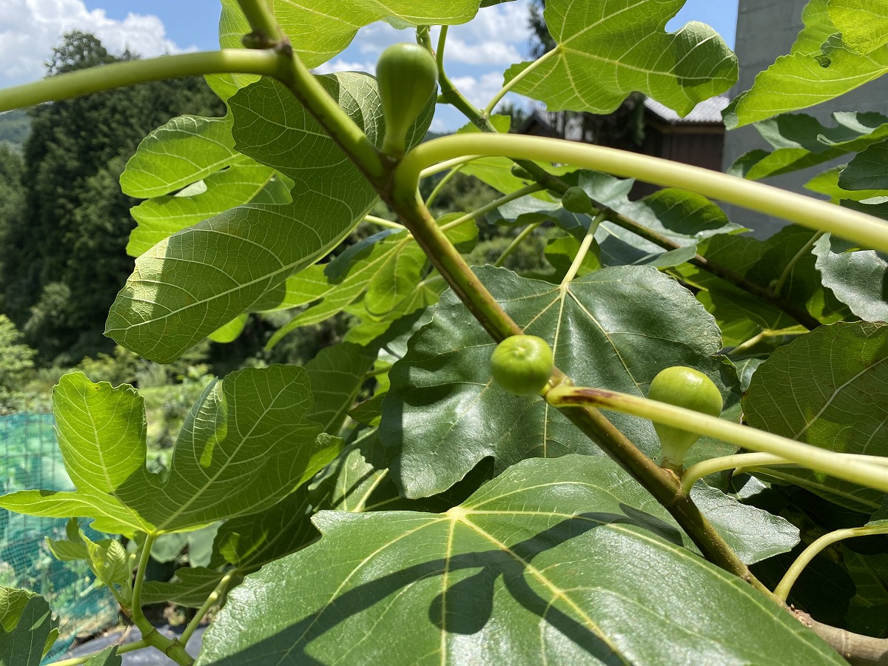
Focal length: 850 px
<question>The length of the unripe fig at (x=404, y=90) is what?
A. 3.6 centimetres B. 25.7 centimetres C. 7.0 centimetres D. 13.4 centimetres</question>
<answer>A</answer>
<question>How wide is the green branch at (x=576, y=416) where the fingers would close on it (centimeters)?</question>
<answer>1.0 centimetres.</answer>
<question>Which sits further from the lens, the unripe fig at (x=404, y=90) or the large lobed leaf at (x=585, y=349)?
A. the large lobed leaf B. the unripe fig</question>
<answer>A</answer>
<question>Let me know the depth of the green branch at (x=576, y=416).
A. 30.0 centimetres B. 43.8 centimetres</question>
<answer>A</answer>
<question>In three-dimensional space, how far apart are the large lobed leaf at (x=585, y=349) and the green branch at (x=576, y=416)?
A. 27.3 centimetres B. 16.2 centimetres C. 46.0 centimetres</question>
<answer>B</answer>
